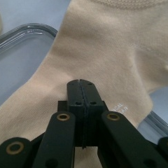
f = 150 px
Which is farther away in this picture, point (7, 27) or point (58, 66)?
point (7, 27)
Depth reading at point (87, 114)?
2.8 in
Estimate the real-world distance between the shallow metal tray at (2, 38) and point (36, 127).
3.9 in
